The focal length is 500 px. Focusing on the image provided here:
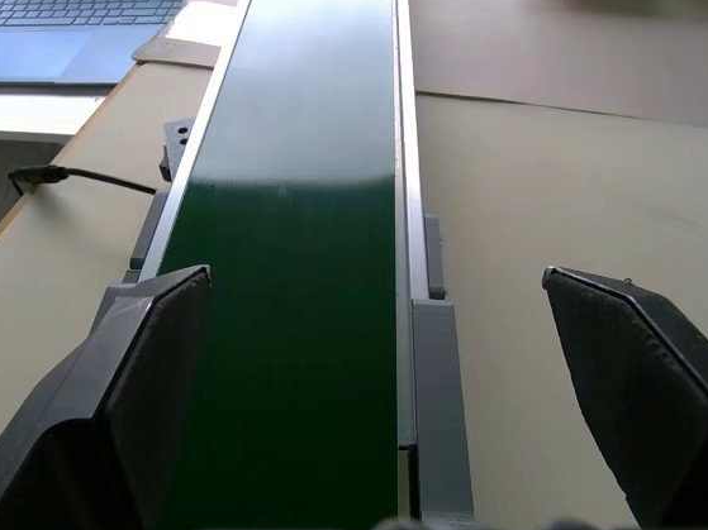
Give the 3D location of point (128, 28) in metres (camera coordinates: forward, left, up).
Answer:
(0.394, 0.184, 0.194)

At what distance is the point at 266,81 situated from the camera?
23.4 centimetres

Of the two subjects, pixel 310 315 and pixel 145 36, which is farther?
pixel 145 36

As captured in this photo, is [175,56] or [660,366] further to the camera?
[175,56]

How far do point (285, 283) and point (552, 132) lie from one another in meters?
0.21

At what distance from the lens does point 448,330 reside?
15.2cm

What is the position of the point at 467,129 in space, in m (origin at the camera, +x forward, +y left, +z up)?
(0.298, -0.068, 0.081)

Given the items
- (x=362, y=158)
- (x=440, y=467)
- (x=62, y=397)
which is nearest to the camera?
(x=62, y=397)

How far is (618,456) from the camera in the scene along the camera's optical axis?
7.9cm

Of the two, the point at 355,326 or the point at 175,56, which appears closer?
the point at 355,326

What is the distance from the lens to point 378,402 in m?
0.14

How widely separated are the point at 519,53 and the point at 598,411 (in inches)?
13.08

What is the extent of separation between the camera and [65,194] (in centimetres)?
26.2

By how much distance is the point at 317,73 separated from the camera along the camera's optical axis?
23.7cm

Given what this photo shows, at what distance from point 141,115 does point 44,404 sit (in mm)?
284

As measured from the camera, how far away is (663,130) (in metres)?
0.30

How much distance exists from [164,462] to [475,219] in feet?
0.67

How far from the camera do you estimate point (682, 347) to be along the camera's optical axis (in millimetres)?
69

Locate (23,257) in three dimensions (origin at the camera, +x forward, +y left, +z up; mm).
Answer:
(237, 162, 4)

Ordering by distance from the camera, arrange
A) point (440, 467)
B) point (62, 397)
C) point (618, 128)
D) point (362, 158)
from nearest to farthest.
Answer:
point (62, 397), point (440, 467), point (362, 158), point (618, 128)

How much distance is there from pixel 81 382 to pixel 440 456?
9.5 cm

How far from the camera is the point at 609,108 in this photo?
313 millimetres
